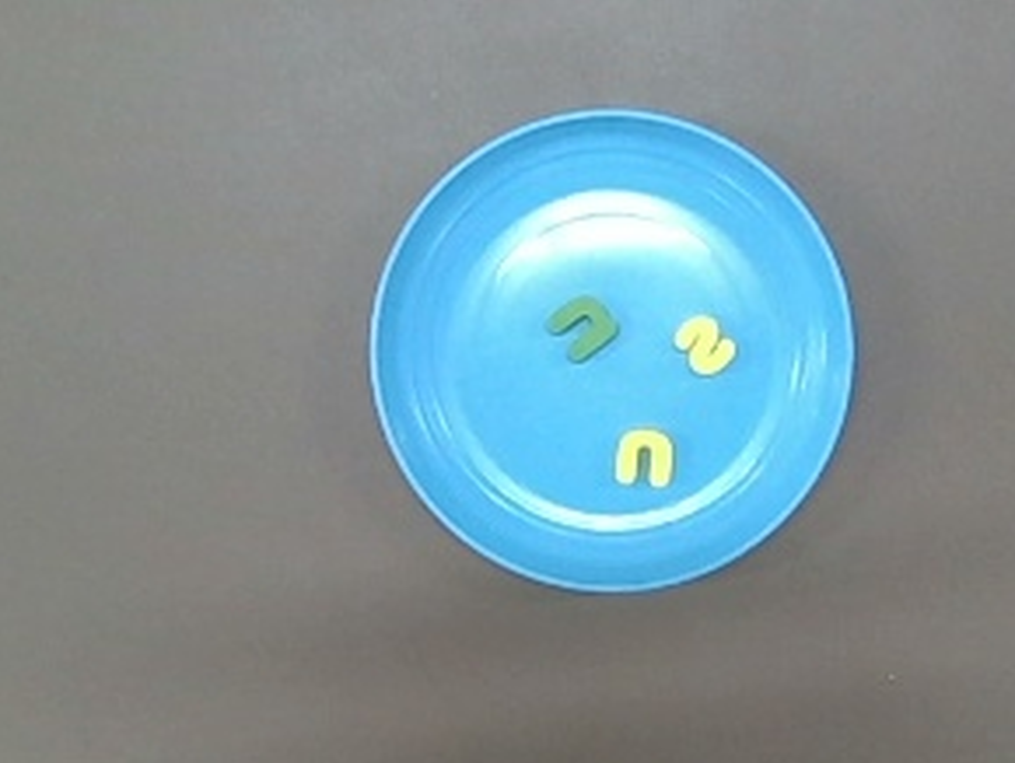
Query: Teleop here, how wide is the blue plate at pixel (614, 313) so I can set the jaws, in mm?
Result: 197 millimeters
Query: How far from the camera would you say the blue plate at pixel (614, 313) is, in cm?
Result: 57.1 centimeters
